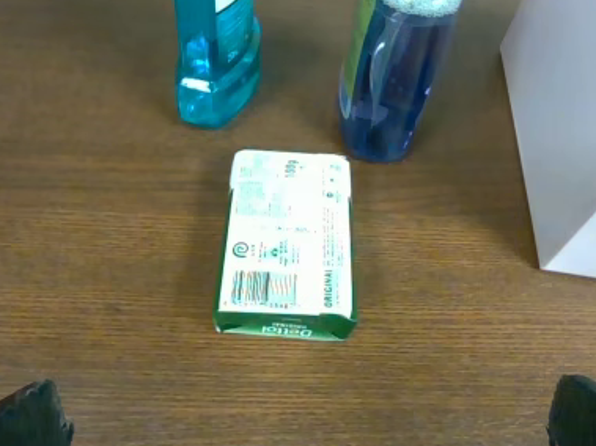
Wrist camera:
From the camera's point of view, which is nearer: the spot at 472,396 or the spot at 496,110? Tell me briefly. The spot at 472,396 is the nearer one.
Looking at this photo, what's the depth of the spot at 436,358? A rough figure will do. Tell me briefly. Depth: 9 inches.
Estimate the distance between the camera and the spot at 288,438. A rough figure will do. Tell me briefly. That's 8 inches.
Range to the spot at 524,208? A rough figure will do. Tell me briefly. That's 11 inches.
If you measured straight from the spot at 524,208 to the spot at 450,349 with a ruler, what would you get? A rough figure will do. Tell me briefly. Approximately 4 inches.
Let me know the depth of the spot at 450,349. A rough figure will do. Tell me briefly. I'd estimate 9 inches.
